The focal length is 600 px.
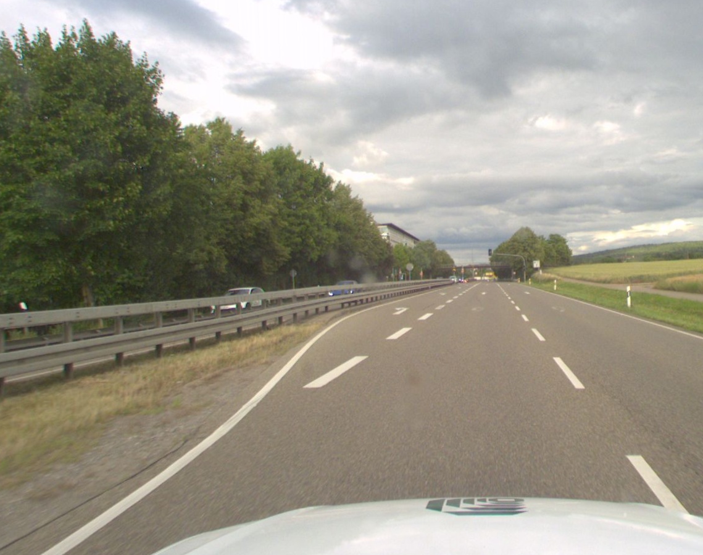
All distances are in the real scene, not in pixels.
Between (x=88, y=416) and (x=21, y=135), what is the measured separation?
2170cm

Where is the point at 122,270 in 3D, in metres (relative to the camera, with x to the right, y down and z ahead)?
(-10.84, -0.38, 32.37)

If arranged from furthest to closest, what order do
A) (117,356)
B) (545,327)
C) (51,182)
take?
1. (51,182)
2. (545,327)
3. (117,356)

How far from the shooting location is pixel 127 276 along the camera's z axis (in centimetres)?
3133

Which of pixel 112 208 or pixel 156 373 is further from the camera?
pixel 112 208

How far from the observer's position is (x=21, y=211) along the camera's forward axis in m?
25.7

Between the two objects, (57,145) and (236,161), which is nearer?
(57,145)

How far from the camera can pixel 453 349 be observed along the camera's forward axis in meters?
12.0

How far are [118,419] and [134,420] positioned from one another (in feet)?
0.74

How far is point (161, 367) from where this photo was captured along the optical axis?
37.2ft

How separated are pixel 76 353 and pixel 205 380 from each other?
203 cm

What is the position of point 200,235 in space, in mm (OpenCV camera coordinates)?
(-9399, -2751, 42134)

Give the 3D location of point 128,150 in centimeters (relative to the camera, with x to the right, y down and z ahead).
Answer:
(-906, -534, 2758)

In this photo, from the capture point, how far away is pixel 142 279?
32.4 m

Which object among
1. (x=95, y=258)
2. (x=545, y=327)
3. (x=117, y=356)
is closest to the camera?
(x=117, y=356)

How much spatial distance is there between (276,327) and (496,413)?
1375 centimetres

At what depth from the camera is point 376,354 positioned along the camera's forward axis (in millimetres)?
11715

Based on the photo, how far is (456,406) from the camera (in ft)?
22.3

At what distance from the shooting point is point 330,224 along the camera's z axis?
61204mm

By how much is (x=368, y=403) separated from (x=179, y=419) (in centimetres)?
209

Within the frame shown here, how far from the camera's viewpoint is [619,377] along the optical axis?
7985mm

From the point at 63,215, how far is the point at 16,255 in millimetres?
4879

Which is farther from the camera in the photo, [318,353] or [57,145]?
[57,145]
